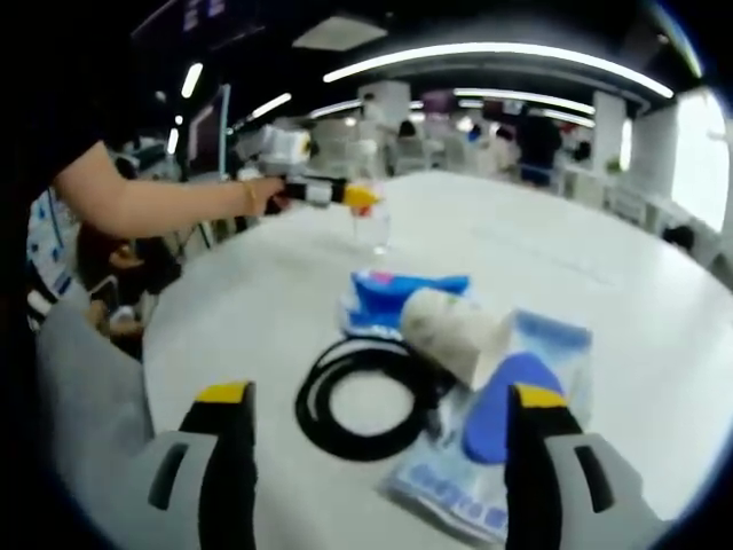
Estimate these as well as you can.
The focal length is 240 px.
Q: Does point (403, 319) appear closer to the camera than point (442, 123) in this picture?
A: yes
Q: Does point (247, 290) appear closer to the camera than point (294, 376) in this picture?
A: no
Q: Does point (275, 262) appear closer to the camera than point (420, 175) in this picture?
A: yes
Q: How far does the camera sit from point (458, 419) in meters? Round it.
A: 0.15
Q: What is the Euclidean distance between point (294, 376) and point (275, 262) in meters? Round it.
A: 0.24
